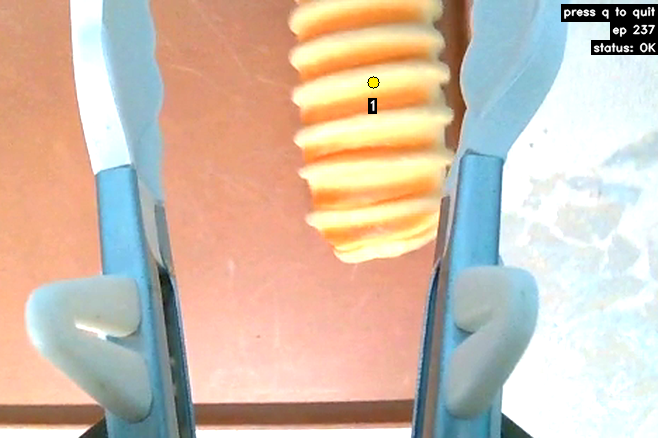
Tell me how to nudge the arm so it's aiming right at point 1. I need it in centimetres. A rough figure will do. It needs 3 cm right and 3 cm up.
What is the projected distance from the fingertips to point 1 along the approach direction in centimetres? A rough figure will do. Roughly 15 cm ahead of the tips.
